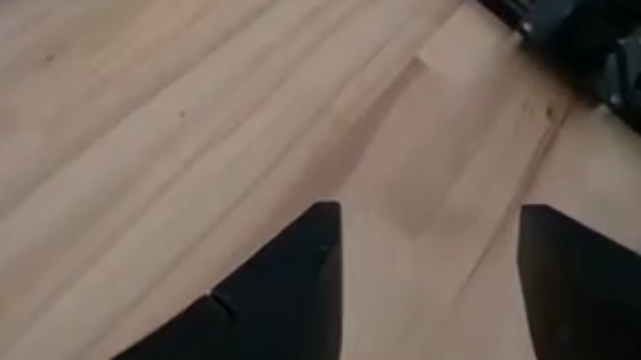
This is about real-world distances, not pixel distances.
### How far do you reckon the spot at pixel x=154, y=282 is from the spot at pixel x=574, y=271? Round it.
39 centimeters

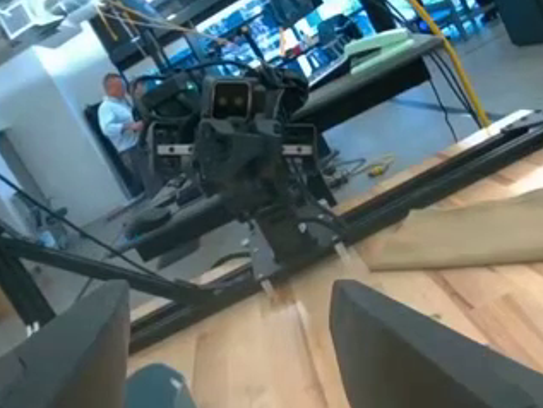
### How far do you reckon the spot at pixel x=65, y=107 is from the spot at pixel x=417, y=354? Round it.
518 centimeters

